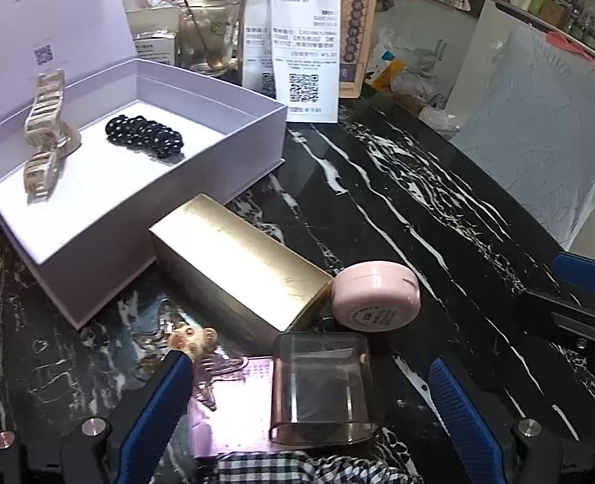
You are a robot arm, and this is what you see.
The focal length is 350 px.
<question>Estimate the extra distance from the camera to the spot at [175, 360] compared with the spot at [468, 430]. Use m. Just the number.</question>
<answer>0.028</answer>
<question>Please tell me the depth of the spot at [297, 9] as seen from the camera. Use m. Just the number.</question>
<answer>0.318</answer>
<question>Using depth, how far is the spot at [323, 34] from the spot at [175, 360] (m)? Just the number.</question>
<answer>0.358</answer>
<question>Looking at this photo, what's the depth of the spot at [381, 78] (m)? Just the number.</question>
<answer>1.939</answer>
<question>Please tell me whether the spot at [32, 310] or the spot at [323, 34] is farther from the camera.</question>
<answer>spot at [323, 34]</answer>
<question>what is distance of the spot at [349, 171] to the camera
Use m. Just the number.</question>
<answer>0.320</answer>
